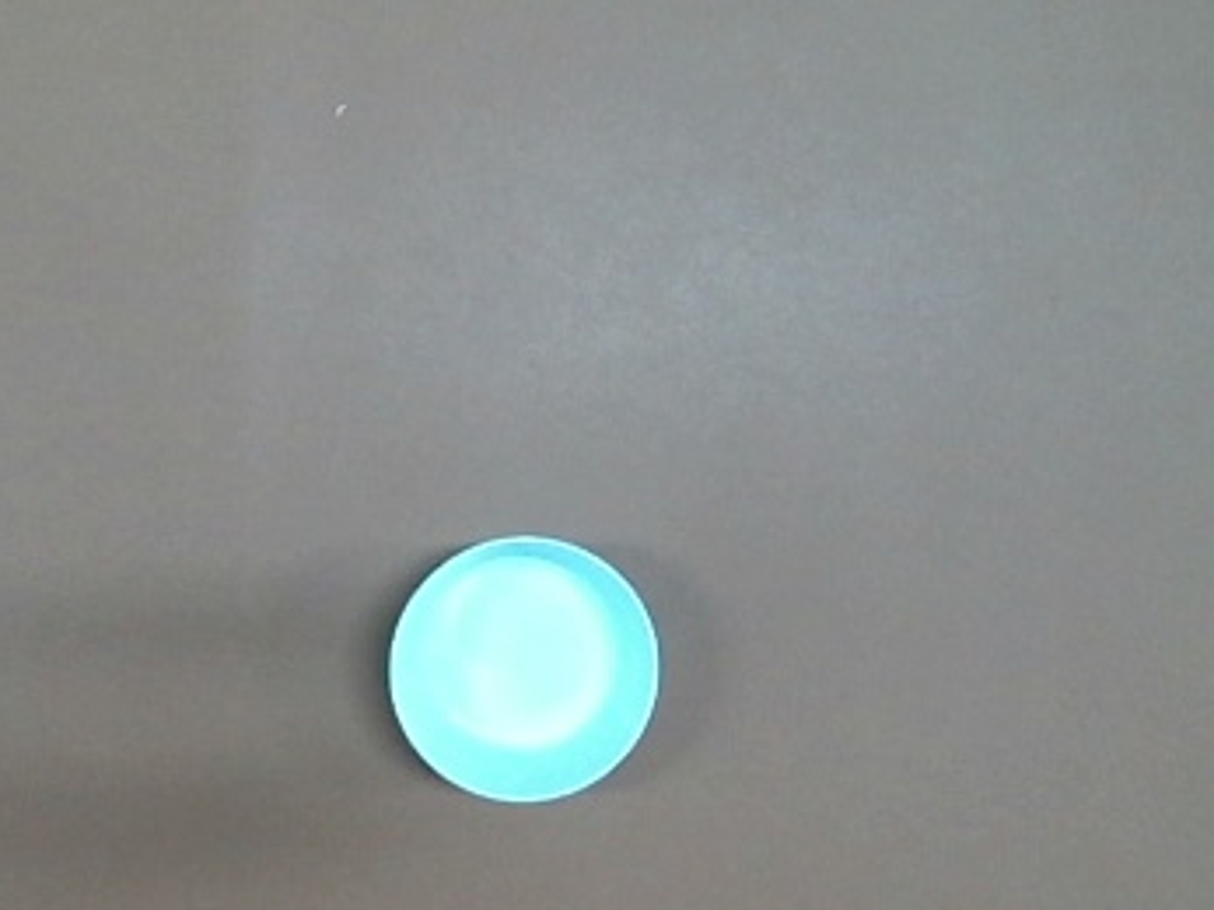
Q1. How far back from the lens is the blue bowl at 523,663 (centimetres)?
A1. 63.2

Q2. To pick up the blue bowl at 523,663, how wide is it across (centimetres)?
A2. 12.0

